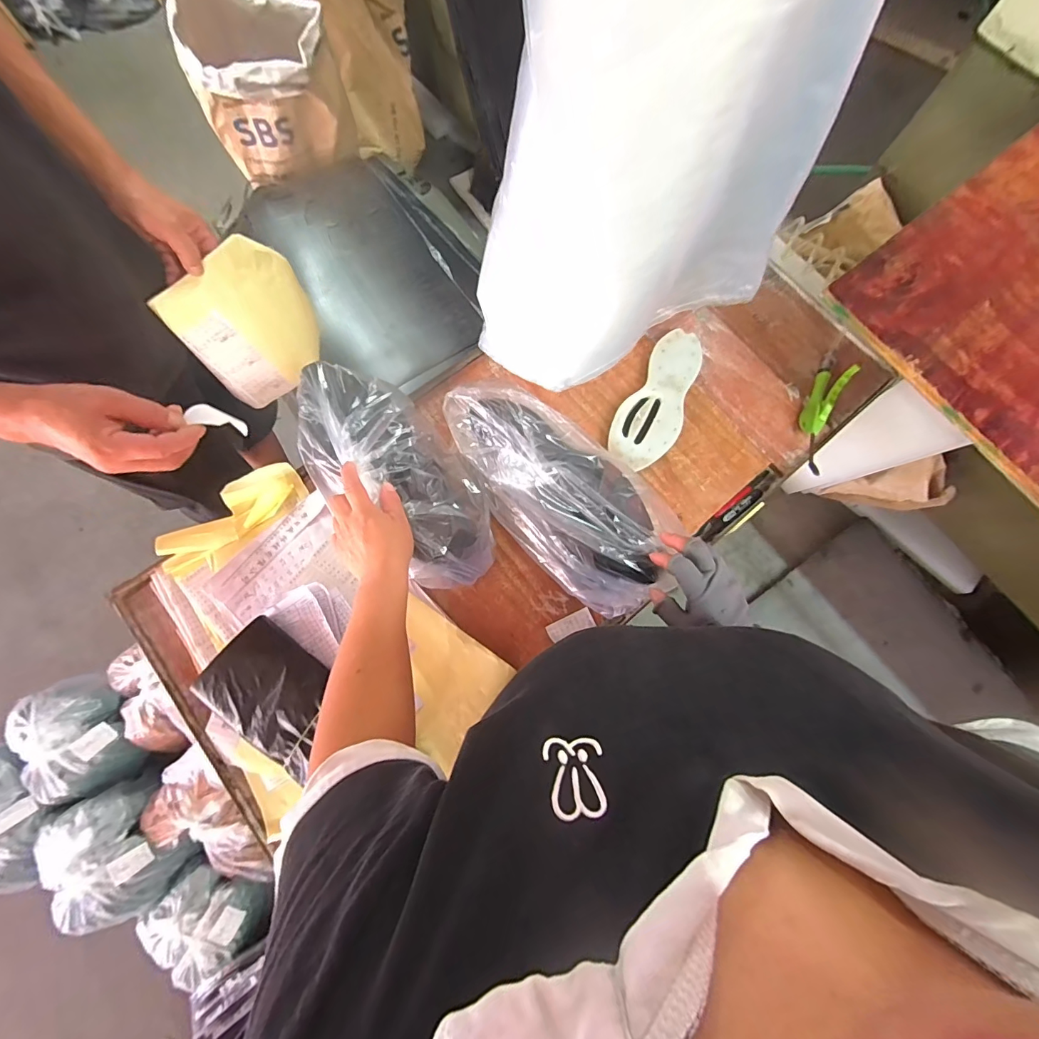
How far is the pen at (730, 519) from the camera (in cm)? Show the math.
Edge pixels: (699, 537), (762, 492)
True size parallel to the image plane: about 12.6 cm
Apparent size = sqrt((762 - 699)^2 + (537 - 492)^2) = 77 px
Focal length: about 440 px
Distance = focal length * true size / apparent size = 440 * 12.6 / 77 = 72.0 cm
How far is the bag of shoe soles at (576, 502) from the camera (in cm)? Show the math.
Edge pixels: (446, 393), (649, 595)
True size parallel to the image plane: about 35.1 cm
Apparent size = sqrt((649 - 446)^2 + (595 - 393)^2) = 286 px
Distance = focal length * true size / apparent size = 440 * 35.1 / 286 = 54.0 cm
